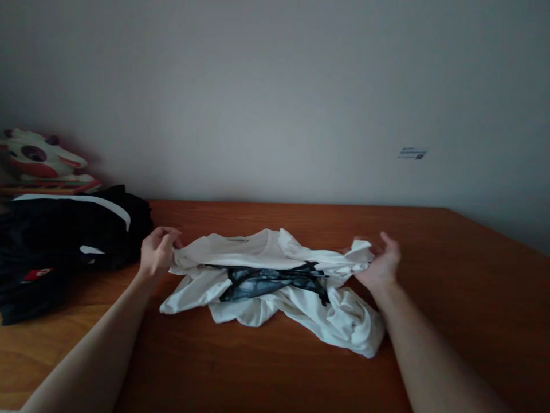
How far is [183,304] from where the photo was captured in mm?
266

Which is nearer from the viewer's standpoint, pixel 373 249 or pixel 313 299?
pixel 313 299

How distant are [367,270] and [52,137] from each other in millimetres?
975

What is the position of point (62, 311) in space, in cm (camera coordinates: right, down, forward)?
(-35.7, 23.9, 23.4)

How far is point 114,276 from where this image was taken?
316 millimetres

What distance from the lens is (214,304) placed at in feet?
1.000

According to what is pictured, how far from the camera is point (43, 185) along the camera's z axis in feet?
1.613

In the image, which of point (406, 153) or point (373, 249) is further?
point (406, 153)

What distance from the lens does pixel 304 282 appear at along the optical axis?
339 mm

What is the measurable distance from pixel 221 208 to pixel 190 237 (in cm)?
19.2

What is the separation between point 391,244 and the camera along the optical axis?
37.7cm

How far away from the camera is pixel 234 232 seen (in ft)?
1.679

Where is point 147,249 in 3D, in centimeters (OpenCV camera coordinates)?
(-23.9, 10.7, 29.4)

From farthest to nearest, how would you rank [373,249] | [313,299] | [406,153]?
[406,153] → [373,249] → [313,299]

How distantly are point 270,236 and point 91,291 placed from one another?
417mm

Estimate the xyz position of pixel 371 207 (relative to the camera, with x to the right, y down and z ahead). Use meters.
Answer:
(0.357, 0.005, 0.780)

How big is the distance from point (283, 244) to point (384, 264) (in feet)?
0.651

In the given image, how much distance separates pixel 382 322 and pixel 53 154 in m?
0.999

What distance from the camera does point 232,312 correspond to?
28.6cm

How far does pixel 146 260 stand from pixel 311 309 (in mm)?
309

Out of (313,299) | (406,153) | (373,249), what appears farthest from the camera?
(406,153)

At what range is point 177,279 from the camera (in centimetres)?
32.6
